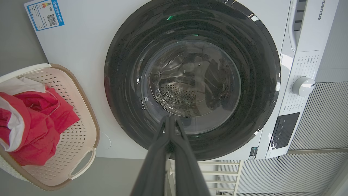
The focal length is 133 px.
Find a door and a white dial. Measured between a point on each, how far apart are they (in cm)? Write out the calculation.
Door: at (190, 79), depth ≈ 40.4 cm
White dial: at (303, 86), depth ≈ 33.3 cm
Difference across the image ≈ 29.0 cm
Depth difference = 40.4 - 33.3 = 7.1 cm
Straight-line distance = √(difference across the image² + depth difference²) = √(29.0² + 7.1²) = 29.9 cm
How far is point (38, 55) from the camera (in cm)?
37.9
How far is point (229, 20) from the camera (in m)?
0.27
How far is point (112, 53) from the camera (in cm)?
32.6
